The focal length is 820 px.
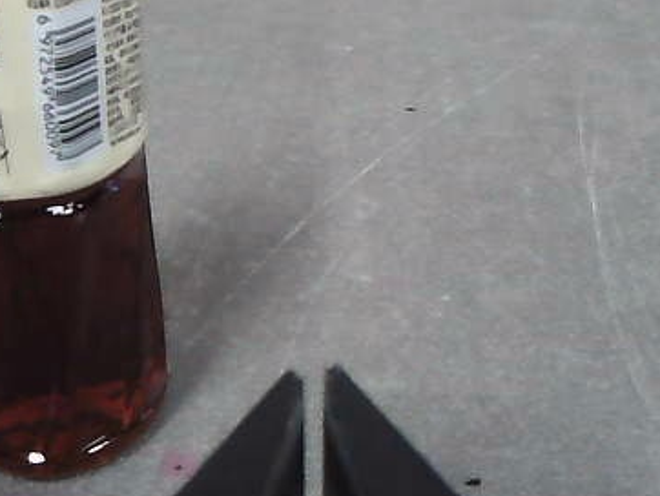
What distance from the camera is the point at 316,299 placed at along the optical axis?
1.036 feet

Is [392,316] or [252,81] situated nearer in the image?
[392,316]

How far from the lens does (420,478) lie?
90 millimetres

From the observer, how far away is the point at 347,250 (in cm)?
34.2

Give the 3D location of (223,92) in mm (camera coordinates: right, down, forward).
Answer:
(-59, -86, 446)

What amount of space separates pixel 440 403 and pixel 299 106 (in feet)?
0.694

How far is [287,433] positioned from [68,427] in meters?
0.154

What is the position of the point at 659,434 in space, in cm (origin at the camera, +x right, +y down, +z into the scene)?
(10.7, 6.1, 27.6)

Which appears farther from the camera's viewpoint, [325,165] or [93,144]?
[325,165]

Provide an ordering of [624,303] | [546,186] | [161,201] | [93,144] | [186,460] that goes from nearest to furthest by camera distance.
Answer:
[93,144]
[186,460]
[624,303]
[161,201]
[546,186]

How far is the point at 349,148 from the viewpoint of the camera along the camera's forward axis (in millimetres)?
409

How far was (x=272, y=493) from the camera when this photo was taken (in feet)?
0.290

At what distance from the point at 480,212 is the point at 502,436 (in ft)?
0.418

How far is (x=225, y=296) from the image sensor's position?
0.314 metres

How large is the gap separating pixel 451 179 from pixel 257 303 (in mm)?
129

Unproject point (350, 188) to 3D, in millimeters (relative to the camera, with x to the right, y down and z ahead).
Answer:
(10, -28, 380)

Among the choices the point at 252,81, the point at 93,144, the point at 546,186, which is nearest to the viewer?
the point at 93,144

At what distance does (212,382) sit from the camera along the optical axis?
0.279m

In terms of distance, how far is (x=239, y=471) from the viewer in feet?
0.300

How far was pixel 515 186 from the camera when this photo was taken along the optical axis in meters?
0.390

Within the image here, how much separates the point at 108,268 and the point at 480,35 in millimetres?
389

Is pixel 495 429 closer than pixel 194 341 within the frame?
Yes

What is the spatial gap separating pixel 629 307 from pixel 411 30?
274 millimetres
